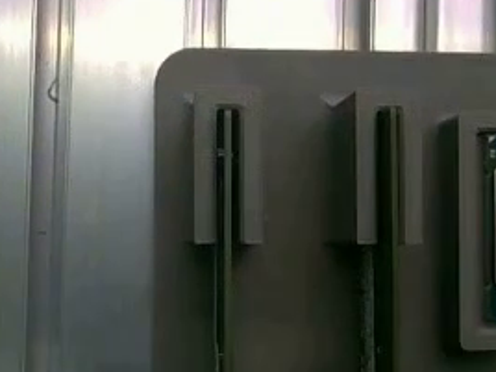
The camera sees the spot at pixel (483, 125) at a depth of 182mm.
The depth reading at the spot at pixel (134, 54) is 190mm.
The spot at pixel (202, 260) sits 183mm from the camera.
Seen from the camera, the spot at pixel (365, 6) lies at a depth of 201mm.
